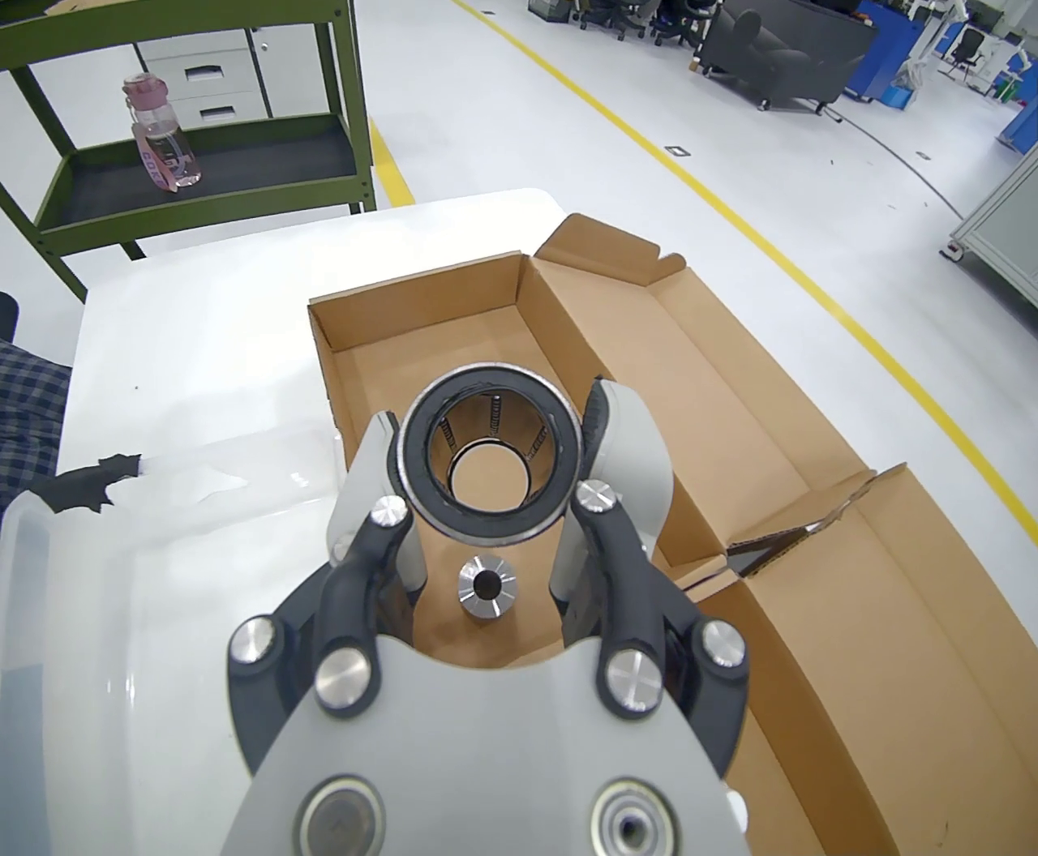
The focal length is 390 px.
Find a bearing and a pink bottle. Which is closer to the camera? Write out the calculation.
Bearing: at (409, 462), depth ≈ 10.4 cm
Pink bottle: at (156, 134), depth ≈ 75.9 cm
Comparison: 10.4 < 75.9
Closer: bearing
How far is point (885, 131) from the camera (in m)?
2.655
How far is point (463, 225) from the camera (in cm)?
50.0
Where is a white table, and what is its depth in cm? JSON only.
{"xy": [203, 310], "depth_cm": 40.9}
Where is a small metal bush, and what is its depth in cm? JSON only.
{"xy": [488, 585], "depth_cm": 24.2}
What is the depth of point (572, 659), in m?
0.060
